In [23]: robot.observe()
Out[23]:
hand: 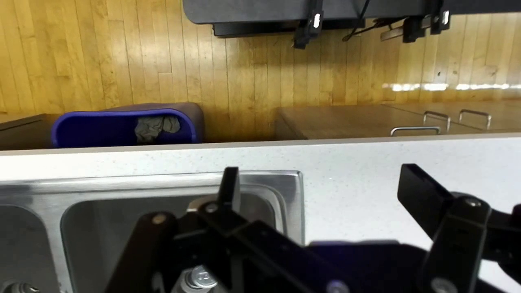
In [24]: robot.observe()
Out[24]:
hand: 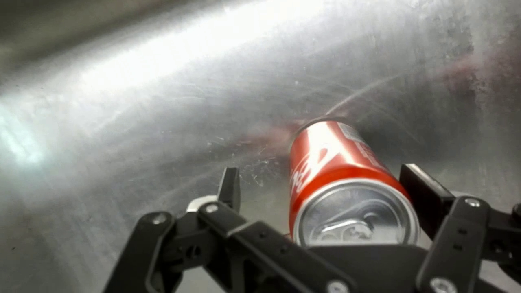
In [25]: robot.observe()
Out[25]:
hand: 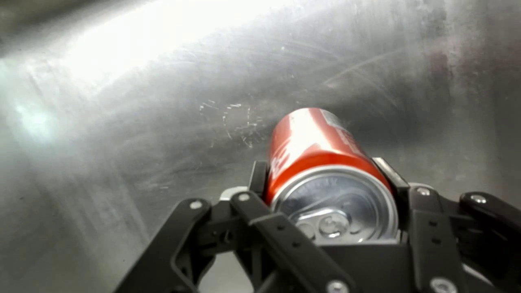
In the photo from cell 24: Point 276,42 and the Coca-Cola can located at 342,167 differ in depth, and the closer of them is the Coca-Cola can located at 342,167.
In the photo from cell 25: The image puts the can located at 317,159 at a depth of 13.3 centimetres.
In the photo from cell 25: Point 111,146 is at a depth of 26.6 centimetres.
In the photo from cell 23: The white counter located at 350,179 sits 50.1 centimetres from the camera.
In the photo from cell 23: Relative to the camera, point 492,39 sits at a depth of 131.2 centimetres.
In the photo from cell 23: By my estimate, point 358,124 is 79.0 centimetres from the camera.
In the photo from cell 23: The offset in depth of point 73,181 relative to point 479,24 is -81.5 centimetres.
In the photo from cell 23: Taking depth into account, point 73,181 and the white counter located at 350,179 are 45.2 centimetres apart.
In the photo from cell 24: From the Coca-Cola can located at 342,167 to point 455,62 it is 13.3 centimetres.
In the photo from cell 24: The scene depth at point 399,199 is 12.8 centimetres.
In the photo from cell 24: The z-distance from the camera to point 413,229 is 13.2 centimetres.
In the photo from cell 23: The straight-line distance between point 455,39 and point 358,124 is 87.8 centimetres.
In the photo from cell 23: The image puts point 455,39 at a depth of 130.0 centimetres.
